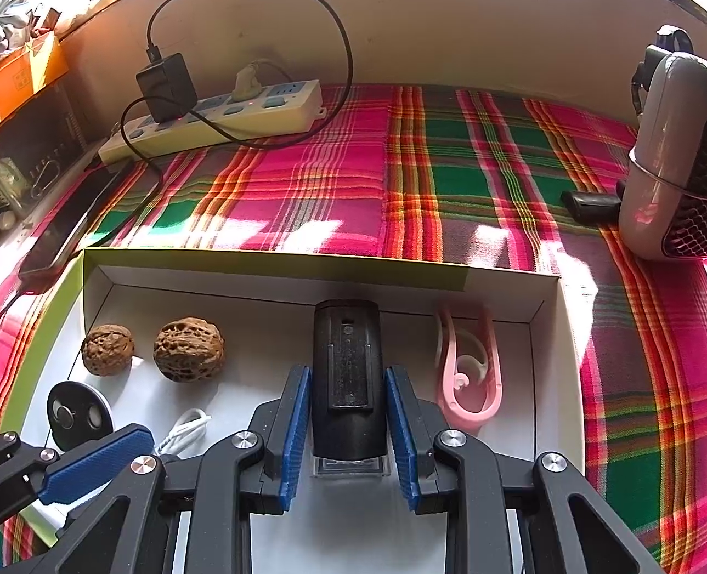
The surface at column 449, row 104 and the surface at column 584, row 339: distance? Answer in centimeters. Roughly is fine. Number only.
Answer:
26
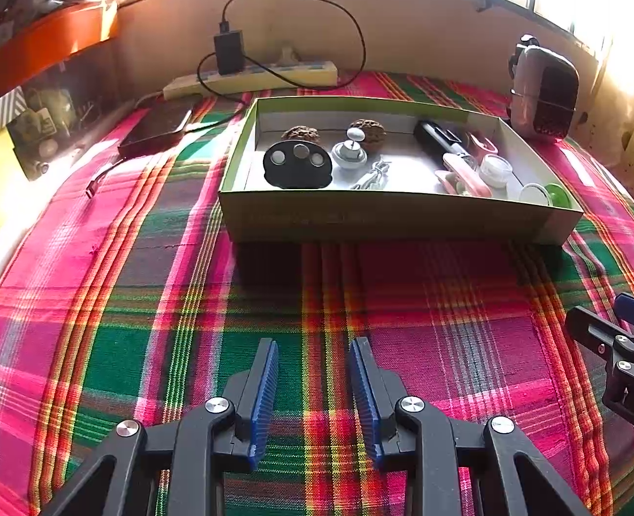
The surface at column 471, row 461 and the surface at column 265, row 220: distance? Answer in centimeters. Roughly is fine. Number only.
Answer:
14
